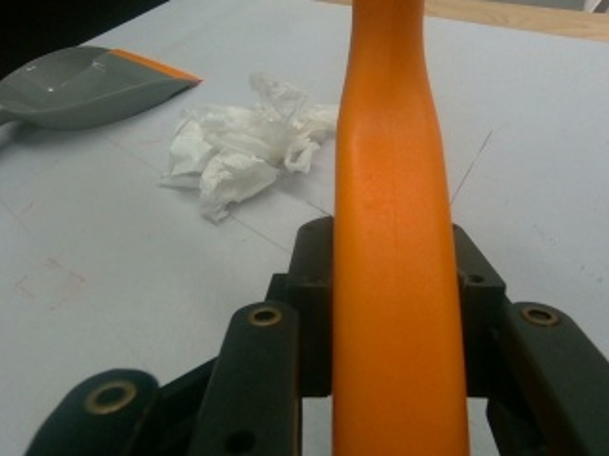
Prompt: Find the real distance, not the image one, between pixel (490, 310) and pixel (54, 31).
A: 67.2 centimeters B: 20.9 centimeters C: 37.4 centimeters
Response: A

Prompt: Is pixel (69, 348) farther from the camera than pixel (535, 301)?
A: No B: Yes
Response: B

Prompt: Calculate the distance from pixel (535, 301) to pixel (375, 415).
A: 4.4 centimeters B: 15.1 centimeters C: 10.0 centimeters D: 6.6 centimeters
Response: B

